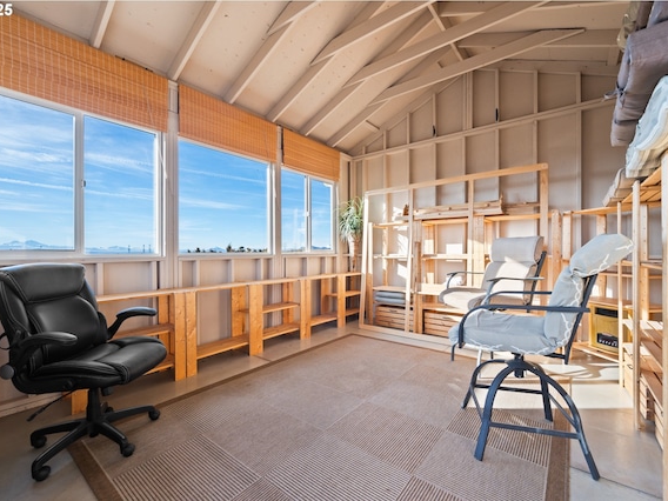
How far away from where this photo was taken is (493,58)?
11.0ft

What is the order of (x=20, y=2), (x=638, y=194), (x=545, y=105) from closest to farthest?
(x=638, y=194) < (x=20, y=2) < (x=545, y=105)

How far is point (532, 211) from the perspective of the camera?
3.70 meters

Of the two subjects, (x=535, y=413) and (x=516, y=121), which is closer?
(x=535, y=413)

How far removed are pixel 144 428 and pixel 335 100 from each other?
3851mm

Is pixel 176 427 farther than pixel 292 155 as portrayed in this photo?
No

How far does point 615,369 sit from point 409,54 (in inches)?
140

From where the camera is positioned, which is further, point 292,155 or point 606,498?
point 292,155

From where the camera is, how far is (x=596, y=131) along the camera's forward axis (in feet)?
11.2

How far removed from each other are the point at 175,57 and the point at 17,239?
1.96 meters

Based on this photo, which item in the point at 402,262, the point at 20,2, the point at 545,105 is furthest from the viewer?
the point at 402,262

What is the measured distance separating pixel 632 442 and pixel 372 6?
381 cm

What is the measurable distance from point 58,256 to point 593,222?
5.08 meters

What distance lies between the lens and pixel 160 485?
1.48m

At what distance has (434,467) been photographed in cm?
157

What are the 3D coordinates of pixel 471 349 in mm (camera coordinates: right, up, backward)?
(1469, -1065, -3356)

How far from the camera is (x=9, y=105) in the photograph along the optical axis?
2.23 m

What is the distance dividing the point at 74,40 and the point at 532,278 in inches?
162

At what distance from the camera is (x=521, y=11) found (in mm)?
2574

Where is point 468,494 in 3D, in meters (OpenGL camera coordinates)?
(0.60, -1.09, -1.40)

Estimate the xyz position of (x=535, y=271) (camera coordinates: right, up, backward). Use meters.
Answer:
(1.90, -0.19, -2.94)

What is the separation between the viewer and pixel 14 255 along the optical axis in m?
2.22

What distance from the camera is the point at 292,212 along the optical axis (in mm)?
4377
